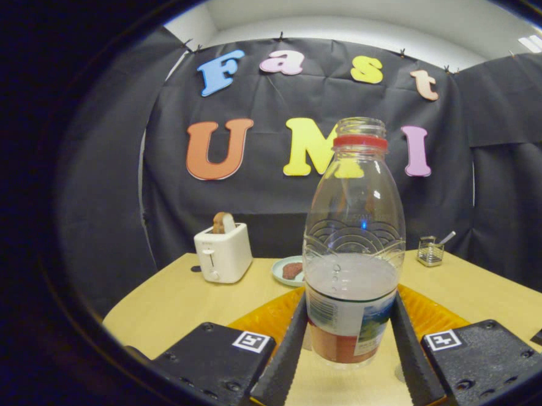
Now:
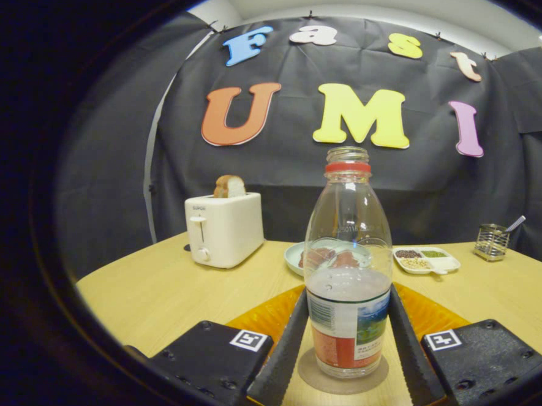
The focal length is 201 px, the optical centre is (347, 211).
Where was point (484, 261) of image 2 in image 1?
[424, 267]
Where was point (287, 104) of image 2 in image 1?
[259, 140]
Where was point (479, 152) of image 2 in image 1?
[426, 172]
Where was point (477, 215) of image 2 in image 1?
[425, 225]
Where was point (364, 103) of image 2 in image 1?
[325, 137]
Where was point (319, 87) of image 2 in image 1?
[287, 122]
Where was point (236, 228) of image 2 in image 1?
[236, 254]
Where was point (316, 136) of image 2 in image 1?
[286, 171]
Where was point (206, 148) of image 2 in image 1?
[193, 182]
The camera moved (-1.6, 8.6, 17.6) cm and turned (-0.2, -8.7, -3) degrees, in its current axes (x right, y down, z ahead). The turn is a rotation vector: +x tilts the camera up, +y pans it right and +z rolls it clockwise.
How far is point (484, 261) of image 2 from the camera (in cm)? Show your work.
Match in image 1: (424, 267)
Lens distortion: too large to triangulate
Estimated depth ≈ 46.2 cm
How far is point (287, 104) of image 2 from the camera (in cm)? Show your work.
Match in image 1: (259, 140)
Lens distortion: too large to triangulate
Estimated depth ≈ 60.7 cm
